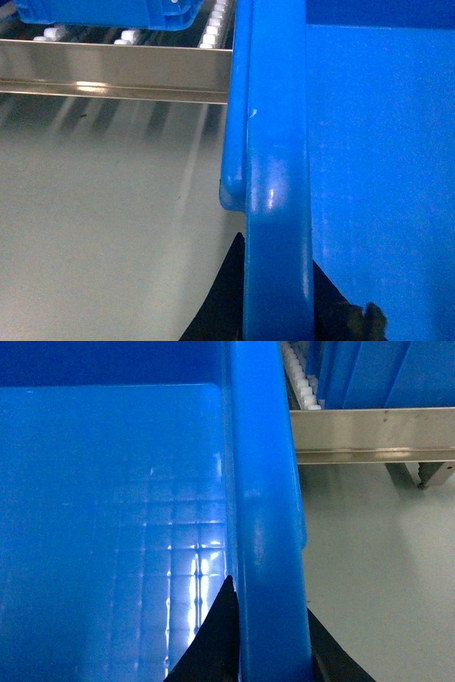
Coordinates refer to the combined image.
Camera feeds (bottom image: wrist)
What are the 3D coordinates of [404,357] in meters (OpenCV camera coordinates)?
(0.237, -0.220, 0.390)

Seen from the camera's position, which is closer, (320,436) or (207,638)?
(207,638)

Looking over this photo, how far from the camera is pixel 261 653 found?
6.6 cm

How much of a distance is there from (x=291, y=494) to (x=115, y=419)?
0.790ft

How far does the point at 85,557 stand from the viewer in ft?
0.740

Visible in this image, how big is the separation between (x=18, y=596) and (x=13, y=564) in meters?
0.027

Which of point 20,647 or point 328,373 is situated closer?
point 20,647

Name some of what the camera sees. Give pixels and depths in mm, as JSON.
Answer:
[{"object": "steel roller shelf", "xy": [369, 429], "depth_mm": 487}]

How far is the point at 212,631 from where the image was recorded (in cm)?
6.8

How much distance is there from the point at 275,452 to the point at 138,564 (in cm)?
17.9

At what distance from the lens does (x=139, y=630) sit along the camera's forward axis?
209 millimetres

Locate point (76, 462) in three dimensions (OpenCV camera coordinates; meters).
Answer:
(-0.137, -0.049, 0.251)

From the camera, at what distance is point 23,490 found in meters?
0.243

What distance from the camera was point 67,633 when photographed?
20.8 cm

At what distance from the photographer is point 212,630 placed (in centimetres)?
6.8

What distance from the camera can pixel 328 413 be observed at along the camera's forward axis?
18.42 inches

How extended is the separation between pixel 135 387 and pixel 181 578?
0.626ft
